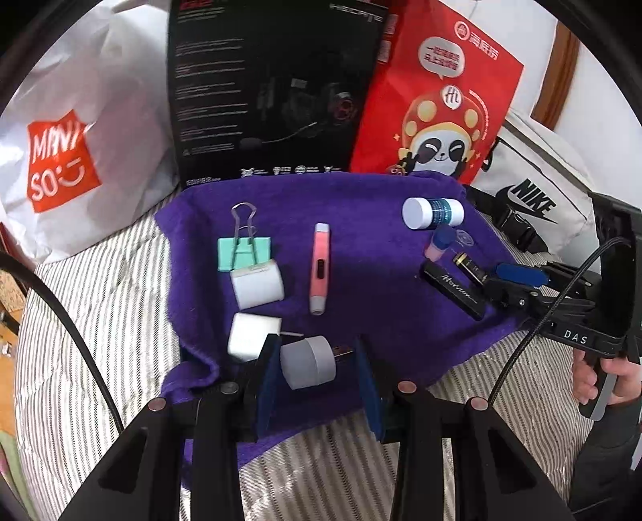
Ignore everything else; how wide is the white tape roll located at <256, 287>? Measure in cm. 3.3 centimeters
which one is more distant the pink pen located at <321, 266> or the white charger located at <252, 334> the pink pen
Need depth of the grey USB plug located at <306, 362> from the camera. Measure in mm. 106 millimeters
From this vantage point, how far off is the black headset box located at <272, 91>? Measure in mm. 185 millimeters
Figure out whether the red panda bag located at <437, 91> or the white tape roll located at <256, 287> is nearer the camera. the white tape roll
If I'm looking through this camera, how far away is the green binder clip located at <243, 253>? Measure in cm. 18.6 centimeters
